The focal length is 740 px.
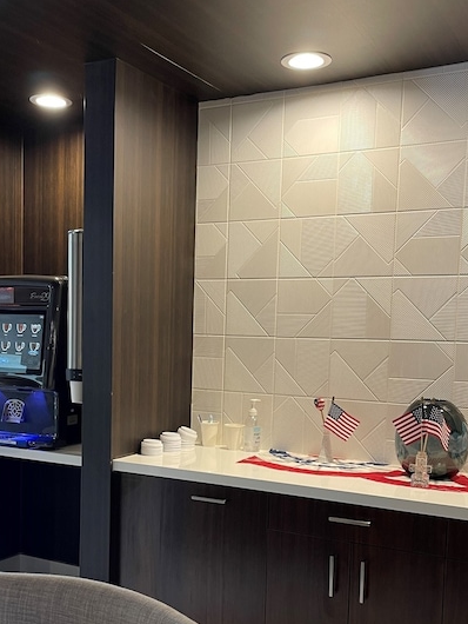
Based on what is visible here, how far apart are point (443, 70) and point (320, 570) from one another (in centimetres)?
190

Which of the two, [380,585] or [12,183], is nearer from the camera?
[380,585]

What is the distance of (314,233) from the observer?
10.2 ft

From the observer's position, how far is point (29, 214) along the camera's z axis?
3.86 m

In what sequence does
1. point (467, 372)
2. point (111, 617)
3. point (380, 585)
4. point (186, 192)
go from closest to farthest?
1. point (111, 617)
2. point (380, 585)
3. point (467, 372)
4. point (186, 192)

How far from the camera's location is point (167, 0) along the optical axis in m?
2.37

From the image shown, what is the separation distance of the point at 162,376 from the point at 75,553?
127 cm

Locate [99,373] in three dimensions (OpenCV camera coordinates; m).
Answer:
(-0.52, 0.24, 2.83)

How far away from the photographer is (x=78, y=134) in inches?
147

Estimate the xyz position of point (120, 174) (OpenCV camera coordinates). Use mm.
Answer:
(-434, -518, 2865)

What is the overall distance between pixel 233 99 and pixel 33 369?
1451 mm

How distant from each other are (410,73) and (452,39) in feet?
1.08

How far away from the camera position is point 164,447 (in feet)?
9.69

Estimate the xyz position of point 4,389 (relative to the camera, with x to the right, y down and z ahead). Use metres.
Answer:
(-1.01, 0.34, 3.17)

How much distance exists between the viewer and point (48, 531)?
3838 millimetres

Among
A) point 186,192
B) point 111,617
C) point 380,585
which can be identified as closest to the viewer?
point 111,617

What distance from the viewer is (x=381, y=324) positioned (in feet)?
9.74

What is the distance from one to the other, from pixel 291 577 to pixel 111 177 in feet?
5.28

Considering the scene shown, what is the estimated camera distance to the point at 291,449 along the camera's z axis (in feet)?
10.2

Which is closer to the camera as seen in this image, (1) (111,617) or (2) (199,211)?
(1) (111,617)

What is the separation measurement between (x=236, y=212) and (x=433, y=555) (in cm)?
169

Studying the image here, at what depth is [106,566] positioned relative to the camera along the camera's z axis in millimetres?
2768

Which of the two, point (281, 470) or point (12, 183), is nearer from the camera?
point (281, 470)
